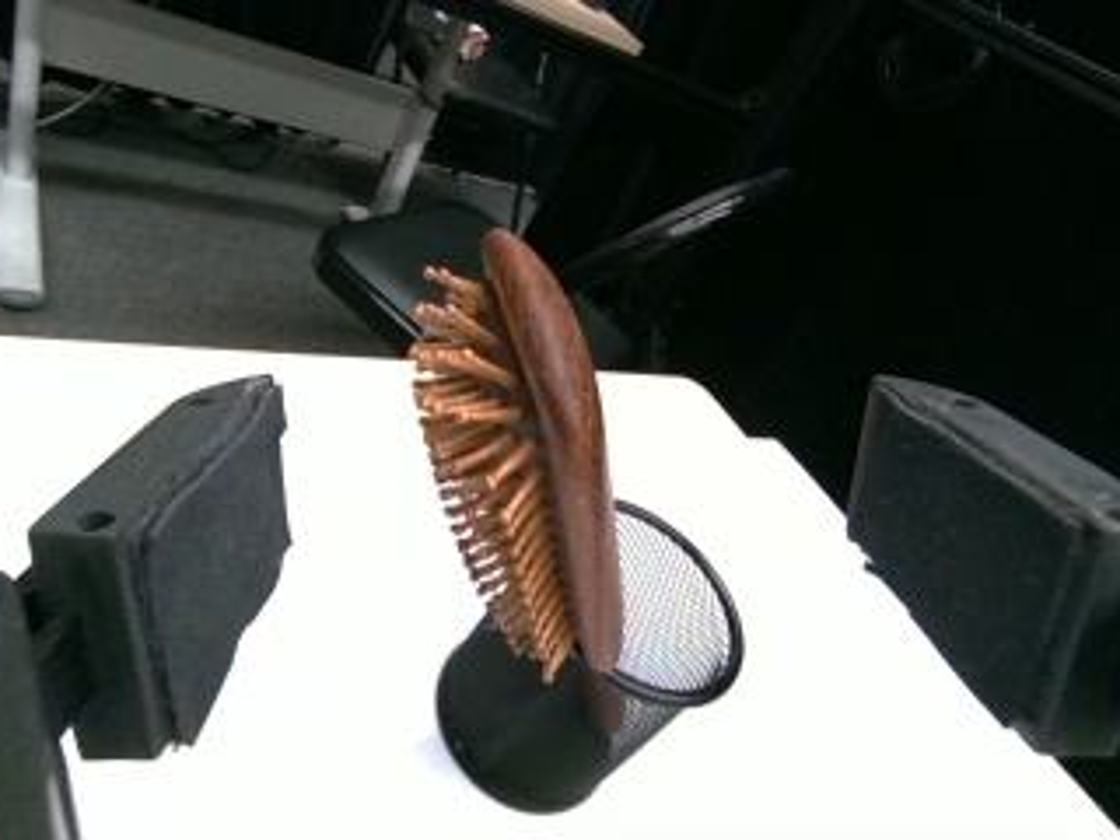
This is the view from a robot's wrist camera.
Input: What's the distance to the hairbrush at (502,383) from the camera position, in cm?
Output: The camera is 16.8 centimeters from the hairbrush at (502,383).
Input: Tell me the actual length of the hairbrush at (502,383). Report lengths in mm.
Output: That's around 107 millimeters.
